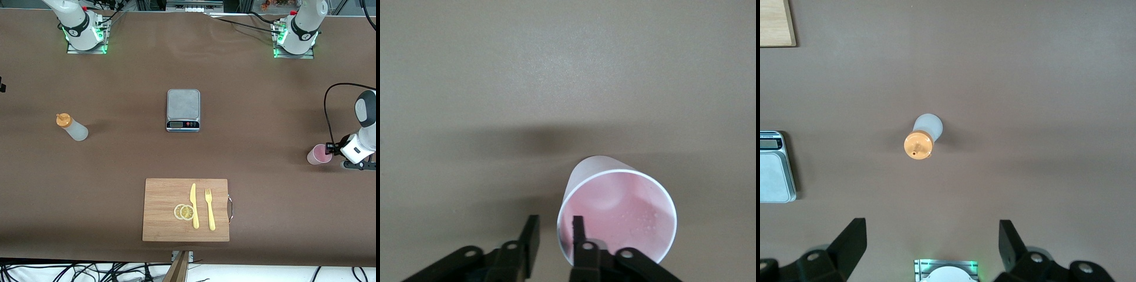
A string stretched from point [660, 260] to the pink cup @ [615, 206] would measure 6.5 cm.
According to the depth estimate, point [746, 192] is 22.9 cm from the camera.
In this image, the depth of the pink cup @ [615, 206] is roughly 19.9 cm.
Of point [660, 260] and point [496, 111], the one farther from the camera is point [496, 111].
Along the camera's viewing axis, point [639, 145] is 21.6 cm out.
